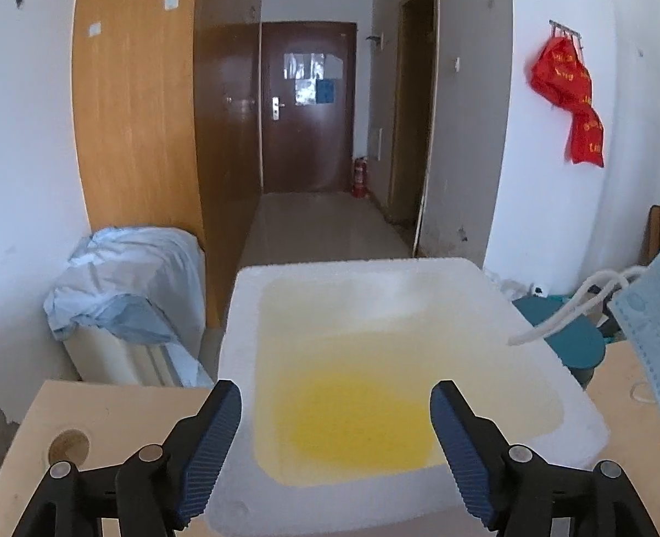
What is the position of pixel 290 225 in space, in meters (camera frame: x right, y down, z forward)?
(-0.344, -0.378, 2.946)

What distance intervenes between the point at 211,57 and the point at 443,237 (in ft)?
5.351

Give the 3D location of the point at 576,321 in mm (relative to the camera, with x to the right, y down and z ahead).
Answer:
(195, 37, 213)

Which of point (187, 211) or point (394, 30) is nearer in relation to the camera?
point (187, 211)

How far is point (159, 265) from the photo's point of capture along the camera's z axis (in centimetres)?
114.6

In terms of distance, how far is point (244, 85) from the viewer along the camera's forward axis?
7.788 feet

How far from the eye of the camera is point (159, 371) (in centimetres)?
112.0

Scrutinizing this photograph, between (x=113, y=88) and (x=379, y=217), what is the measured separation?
2.549 m

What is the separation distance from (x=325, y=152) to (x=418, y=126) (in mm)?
1421

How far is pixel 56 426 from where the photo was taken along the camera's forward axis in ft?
0.853

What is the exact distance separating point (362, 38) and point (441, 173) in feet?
7.843

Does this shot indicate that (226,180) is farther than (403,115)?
No

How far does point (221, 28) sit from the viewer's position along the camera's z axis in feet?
4.688

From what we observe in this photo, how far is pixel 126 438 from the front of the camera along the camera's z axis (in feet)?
0.875

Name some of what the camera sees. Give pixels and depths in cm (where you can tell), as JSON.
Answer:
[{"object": "white foam box", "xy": [348, 519], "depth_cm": 8.7}, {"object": "yellow foam net", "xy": [360, 425]}]

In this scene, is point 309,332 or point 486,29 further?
point 486,29

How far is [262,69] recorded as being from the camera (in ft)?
10.634

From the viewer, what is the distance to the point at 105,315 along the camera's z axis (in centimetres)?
95.2
